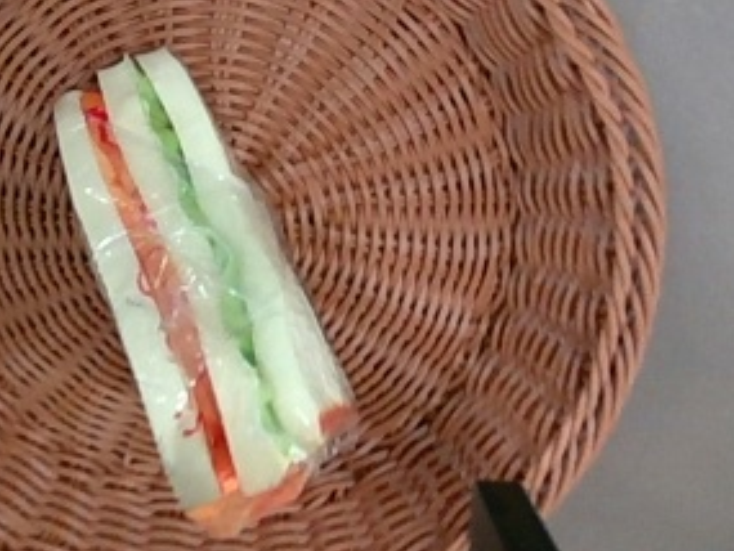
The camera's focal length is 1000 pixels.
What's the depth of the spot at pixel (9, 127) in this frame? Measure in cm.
Around 34.4 centimetres.

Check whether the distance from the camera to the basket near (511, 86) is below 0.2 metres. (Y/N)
N

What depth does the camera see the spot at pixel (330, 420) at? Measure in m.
Its depth is about 0.277 metres.

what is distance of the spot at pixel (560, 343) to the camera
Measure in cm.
Approximately 34.9 centimetres.

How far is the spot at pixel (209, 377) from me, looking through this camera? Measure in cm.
It's about 26.9 centimetres away.

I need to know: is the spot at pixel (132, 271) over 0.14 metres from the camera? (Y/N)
Y

